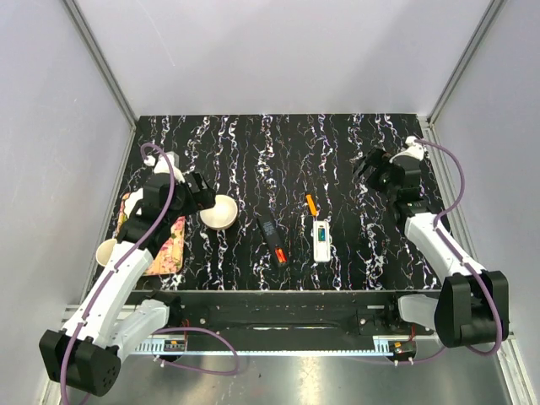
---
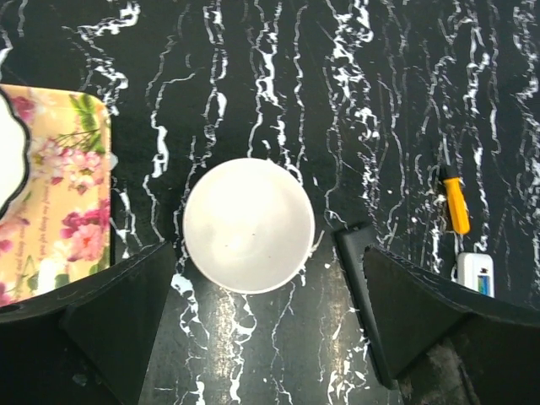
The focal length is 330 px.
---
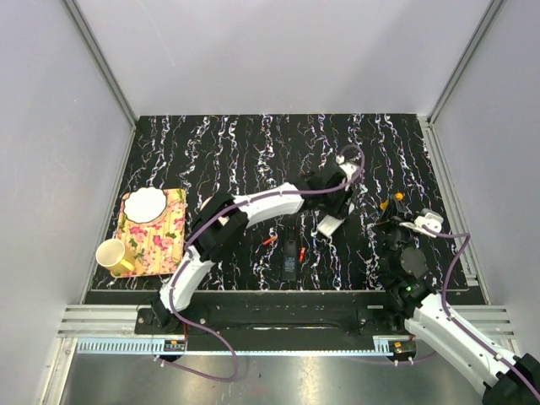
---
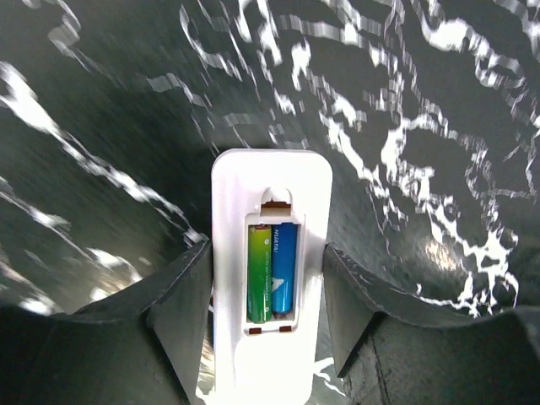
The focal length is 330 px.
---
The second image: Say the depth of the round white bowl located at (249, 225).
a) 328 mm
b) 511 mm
a
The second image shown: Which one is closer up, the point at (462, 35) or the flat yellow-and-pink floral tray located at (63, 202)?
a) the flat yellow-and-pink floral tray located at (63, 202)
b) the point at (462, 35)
a
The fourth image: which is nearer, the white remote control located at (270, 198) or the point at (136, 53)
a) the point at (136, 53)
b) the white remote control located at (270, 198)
b
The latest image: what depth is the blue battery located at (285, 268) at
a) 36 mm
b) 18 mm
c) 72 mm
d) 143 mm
d
